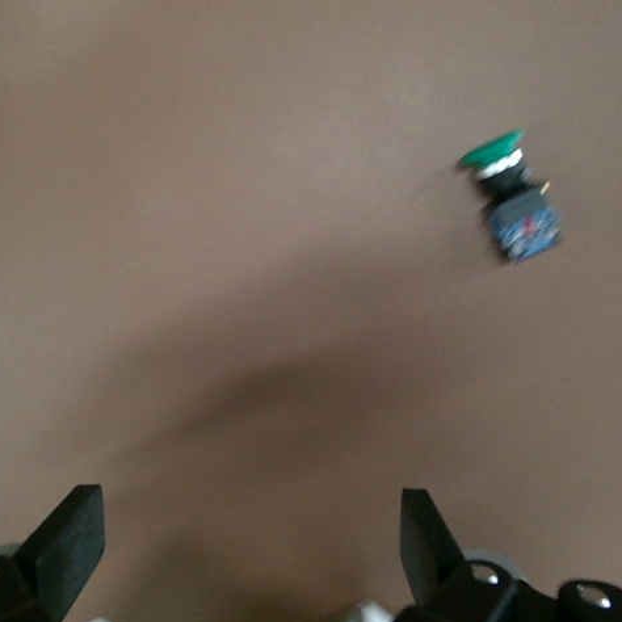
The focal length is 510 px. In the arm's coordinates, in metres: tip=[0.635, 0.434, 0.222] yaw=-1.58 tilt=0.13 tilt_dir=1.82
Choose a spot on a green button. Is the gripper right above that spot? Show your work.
Green button: at (511, 198)
Spot straight below the gripper: (310, 351)
Offset right in the image ~ 0.134 m
Offset up in the image ~ 0.108 m
Image right, in the arm's axes = (cos(yaw), sin(yaw)) = (cos(-1.58), sin(-1.58)) = (-0.009, -1.000)
Image up, in the arm's axes = (-sin(yaw), cos(yaw)) = (1.000, -0.009)
Move = offset right * image right + offset up * image up = 0.134 * (-0.009, -1.000) + 0.108 * (1.000, -0.009) = (0.107, -0.135) m
Target = tip + move = (0.635, 0.434) + (0.107, -0.135) = (0.742, 0.299) m
Distance to move = sqrt(0.107**2 + (-0.135)**2) = 0.172 m
Lined up (within 0.02 m)? 0.172 >= 0.02, so no
